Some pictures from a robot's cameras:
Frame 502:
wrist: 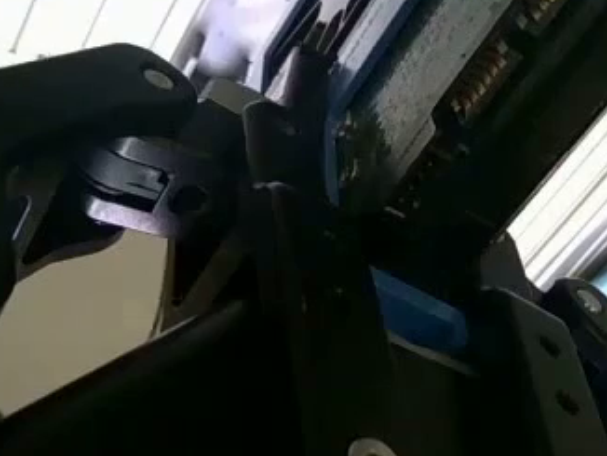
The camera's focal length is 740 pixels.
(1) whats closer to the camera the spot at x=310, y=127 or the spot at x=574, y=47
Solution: The spot at x=574, y=47
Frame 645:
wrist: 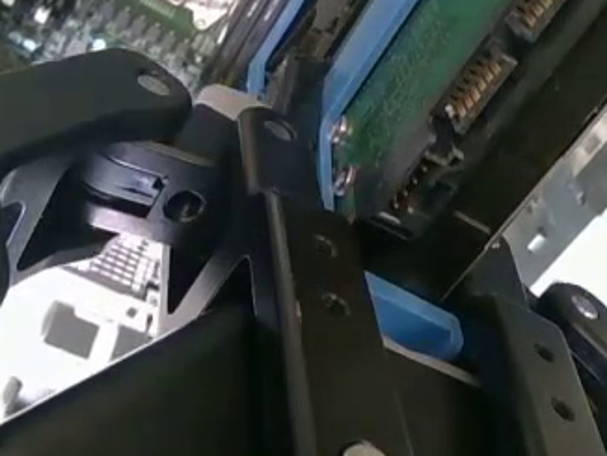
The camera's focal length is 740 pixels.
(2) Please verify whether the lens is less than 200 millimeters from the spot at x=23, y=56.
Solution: No
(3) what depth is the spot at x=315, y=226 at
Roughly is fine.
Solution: ~96 millimeters
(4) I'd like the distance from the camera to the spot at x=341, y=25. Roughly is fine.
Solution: ~151 millimeters
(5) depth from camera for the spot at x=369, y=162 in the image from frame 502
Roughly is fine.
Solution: ~119 millimeters
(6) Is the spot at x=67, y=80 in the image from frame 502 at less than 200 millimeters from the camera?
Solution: Yes
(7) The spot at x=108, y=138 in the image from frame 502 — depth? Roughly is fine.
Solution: ~102 millimeters
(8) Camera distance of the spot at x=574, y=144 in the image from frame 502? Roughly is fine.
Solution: ~106 millimeters
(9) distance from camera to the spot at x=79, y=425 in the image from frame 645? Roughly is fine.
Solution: ~68 millimeters
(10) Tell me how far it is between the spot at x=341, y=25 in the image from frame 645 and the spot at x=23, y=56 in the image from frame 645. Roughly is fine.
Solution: ~392 millimeters
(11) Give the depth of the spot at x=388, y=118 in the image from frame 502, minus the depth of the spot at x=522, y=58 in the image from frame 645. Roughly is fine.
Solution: 22 millimeters
